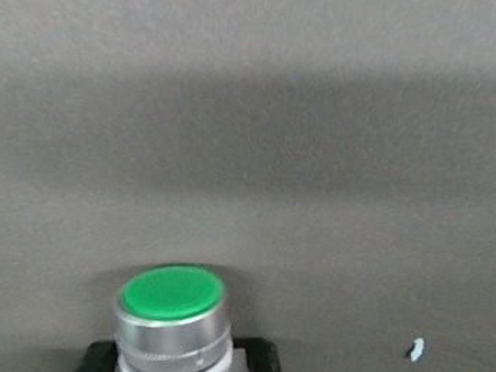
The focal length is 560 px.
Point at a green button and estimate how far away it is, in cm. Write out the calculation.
Pixel: (172, 293)
Endpoints: (123, 292), (222, 292)
Apparent size = 222 − 123 = 99 px
Actual size ≈ 2.4 cm
Depth = focal length × actual size / apparent size = 560 × 2.4 / 99 = 13.6 cm
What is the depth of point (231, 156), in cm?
14.0
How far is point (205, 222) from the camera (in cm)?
14.5
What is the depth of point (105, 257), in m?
0.15
